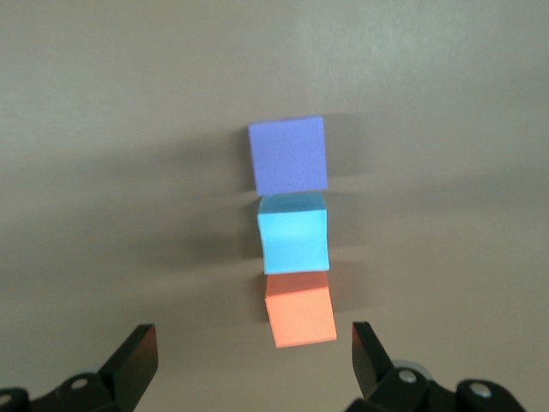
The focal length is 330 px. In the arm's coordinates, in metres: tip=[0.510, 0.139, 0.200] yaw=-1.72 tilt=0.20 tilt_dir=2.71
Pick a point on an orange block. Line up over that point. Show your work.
Orange block: pixel (298, 302)
Spot straight below the gripper: (271, 227)
Gap right in the image ≈ 0.024 m
Gap up in the image ≈ -0.080 m
Image right, in the arm's axes = (cos(yaw), sin(yaw)) = (cos(-1.72), sin(-1.72)) = (-0.149, -0.989)
Image up, in the arm's axes = (-sin(yaw), cos(yaw)) = (0.989, -0.149)
Move = gap right × image right + gap up × image up = 0.024 × (-0.149, -0.989) + (-0.080) × (0.989, -0.149) = (-0.083, -0.012) m
New position = tip + move = (0.510, 0.139) + (-0.083, -0.012) = (0.427, 0.127) m
Distance to move = √((-0.083)² + (-0.012)²) = 0.084 m
Lined up before moving (within 0.02 m)? 0.084 ≥ 0.02, so no
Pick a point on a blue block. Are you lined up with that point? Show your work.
Blue block: pixel (288, 150)
Spot straight below the gripper: (271, 227)
Gap right in the image ≈ 0.015 m
Gap up in the image ≈ 0.067 m
Image right, in the arm's axes = (cos(yaw), sin(yaw)) = (cos(-1.72), sin(-1.72)) = (-0.149, -0.989)
Image up, in the arm's axes = (-sin(yaw), cos(yaw)) = (0.989, -0.149)
Move = gap right × image right + gap up × image up = 0.015 × (-0.149, -0.989) + 0.067 × (0.989, -0.149) = (0.064, -0.025) m
New position = tip + move = (0.510, 0.139) + (0.064, -0.025) = (0.574, 0.114) m
Distance to move = √(0.064² + (-0.025)²) = 0.069 m
Lined up (within 0.02 m)? 0.069 ≥ 0.02, so no
